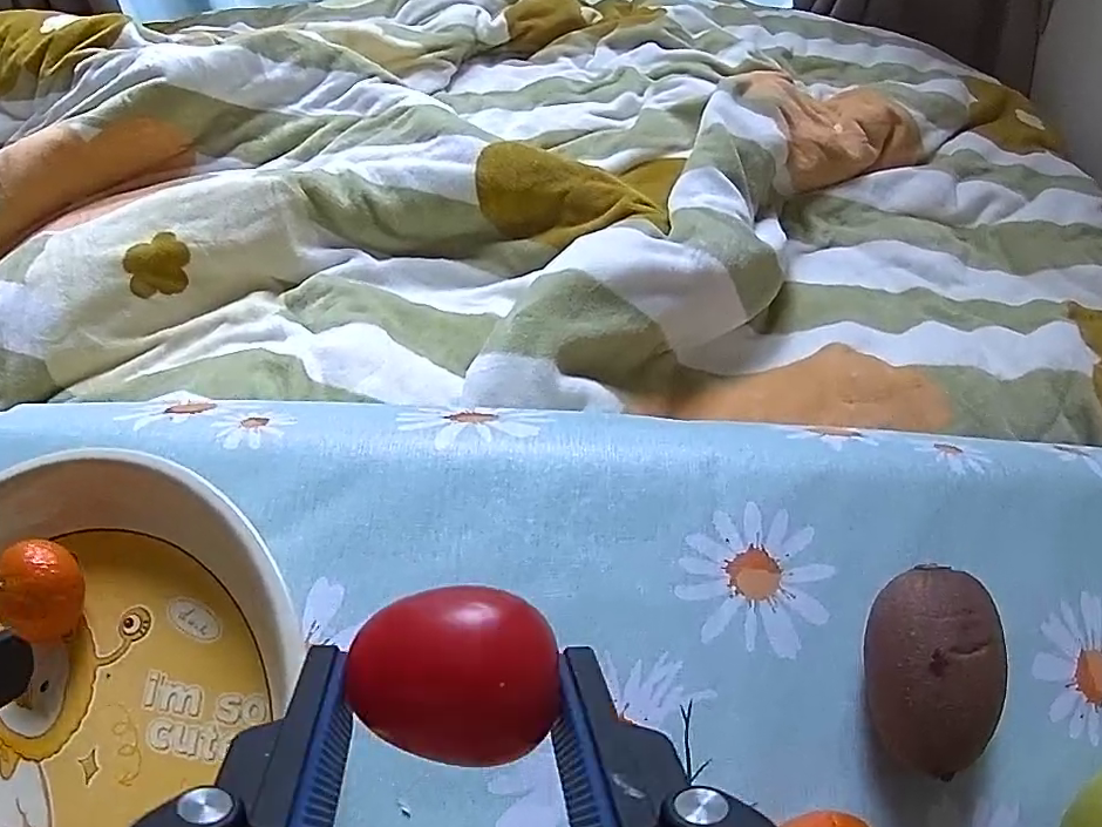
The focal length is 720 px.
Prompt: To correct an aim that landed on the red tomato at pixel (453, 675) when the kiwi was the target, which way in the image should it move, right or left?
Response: Right.

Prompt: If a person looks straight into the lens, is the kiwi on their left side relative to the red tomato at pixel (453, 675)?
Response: Yes.

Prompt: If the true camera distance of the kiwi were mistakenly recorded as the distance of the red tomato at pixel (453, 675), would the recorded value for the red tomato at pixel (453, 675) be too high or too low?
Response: Too high.

